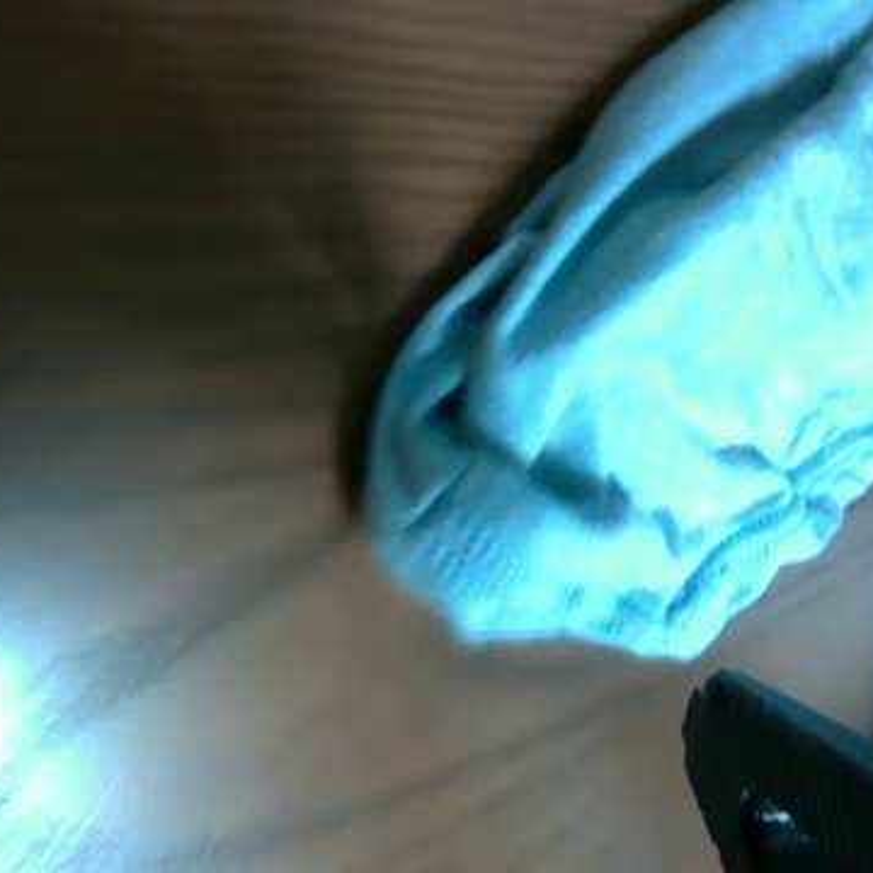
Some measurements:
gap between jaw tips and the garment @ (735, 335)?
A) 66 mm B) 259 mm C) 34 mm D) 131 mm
D
